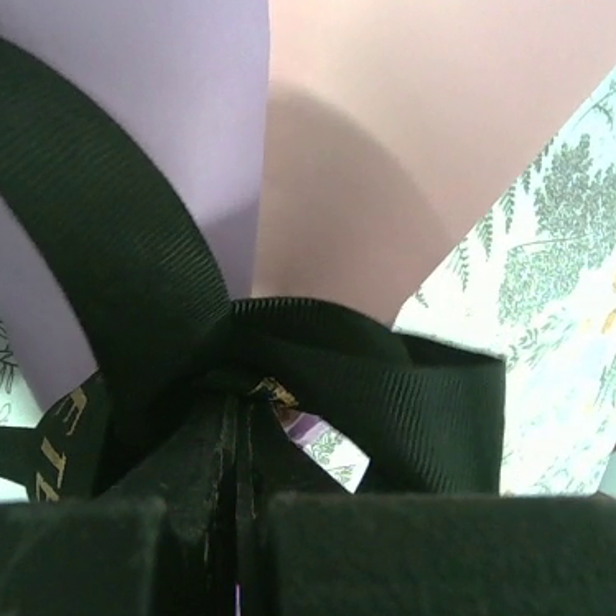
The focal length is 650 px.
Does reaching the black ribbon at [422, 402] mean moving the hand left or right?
right
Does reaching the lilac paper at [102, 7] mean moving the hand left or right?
left
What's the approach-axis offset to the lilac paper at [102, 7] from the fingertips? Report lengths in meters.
0.05 m
